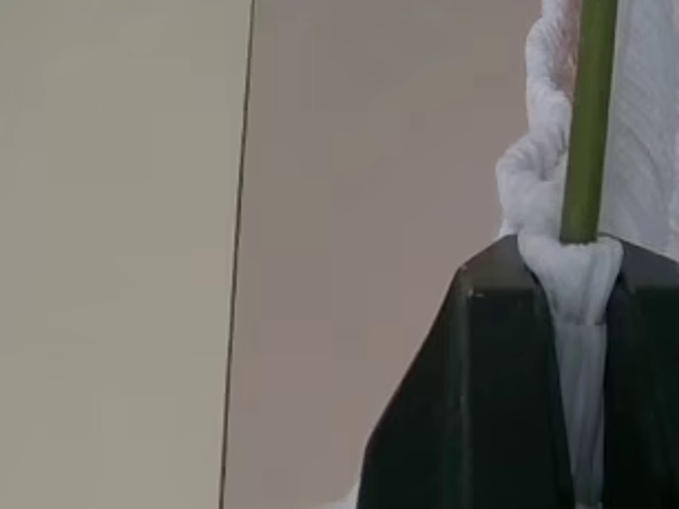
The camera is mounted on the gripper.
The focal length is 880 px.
Question: I want to know how far the surface at 275,282 is from the camera. Answer in inches.
Answer: About 12.5 inches

Question: Based on this photo, what's the distance between the surface at 275,282 and the surface at 337,193 (inches)?
Answer: About 1.5 inches

Question: how far away is the surface at 175,335 from the camera in this shot
Answer in inches.
Answer: About 13.0 inches

Question: The surface at 551,401 or the surface at 228,67, farther from camera?
Answer: The surface at 228,67

Question: Which is nearer to the camera, would you say: the surface at 116,507 or the surface at 531,291?
Answer: The surface at 531,291

Question: Say the depth of the surface at 337,193. Answer in inches.
Answer: About 12.6 inches

Question: Tell me the distance between the surface at 228,67 and the surface at 116,507. Answer in inches.
Answer: About 7.1 inches

Question: Say how far the surface at 531,291 is from the surface at 551,401. Answer in inches.
Answer: About 0.5 inches

